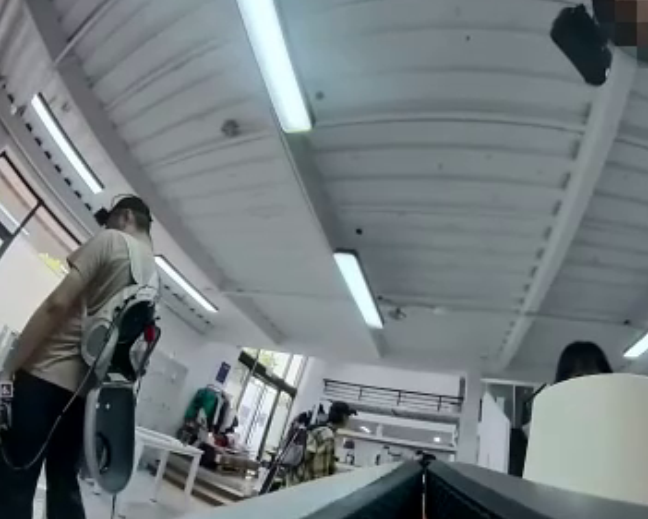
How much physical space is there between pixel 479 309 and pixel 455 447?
1.90 m

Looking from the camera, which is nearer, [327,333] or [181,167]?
[181,167]

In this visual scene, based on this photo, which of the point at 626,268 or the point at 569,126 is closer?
the point at 569,126

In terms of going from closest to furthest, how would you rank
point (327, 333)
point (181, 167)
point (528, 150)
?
point (528, 150) → point (181, 167) → point (327, 333)

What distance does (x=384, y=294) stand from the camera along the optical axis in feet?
10.35

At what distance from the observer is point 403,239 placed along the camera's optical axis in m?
2.46

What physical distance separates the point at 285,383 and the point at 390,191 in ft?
16.89

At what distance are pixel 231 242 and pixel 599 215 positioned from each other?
360.1 cm

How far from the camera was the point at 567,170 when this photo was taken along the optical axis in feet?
4.59

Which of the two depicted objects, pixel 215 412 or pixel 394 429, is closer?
pixel 394 429

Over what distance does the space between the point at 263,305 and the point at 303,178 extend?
2690 mm

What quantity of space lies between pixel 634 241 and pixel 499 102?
5.241 feet

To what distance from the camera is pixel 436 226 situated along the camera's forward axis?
2.21m

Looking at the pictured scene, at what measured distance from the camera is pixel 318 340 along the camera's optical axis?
479.8 cm

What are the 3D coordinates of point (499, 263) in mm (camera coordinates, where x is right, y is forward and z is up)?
(1546, 2193, 27)

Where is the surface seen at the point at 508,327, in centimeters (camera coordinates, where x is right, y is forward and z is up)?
(220.6, 280.2, -77.0)

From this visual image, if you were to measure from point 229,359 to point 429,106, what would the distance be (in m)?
5.82

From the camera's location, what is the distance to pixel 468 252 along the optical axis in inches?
89.02

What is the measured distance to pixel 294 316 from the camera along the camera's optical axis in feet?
14.30

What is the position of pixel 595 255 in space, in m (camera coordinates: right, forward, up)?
(2.221, 1.653, 0.167)

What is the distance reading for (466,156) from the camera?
1.70 meters

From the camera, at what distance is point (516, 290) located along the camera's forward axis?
233.2 centimetres

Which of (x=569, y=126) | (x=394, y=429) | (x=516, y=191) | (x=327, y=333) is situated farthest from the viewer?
(x=327, y=333)
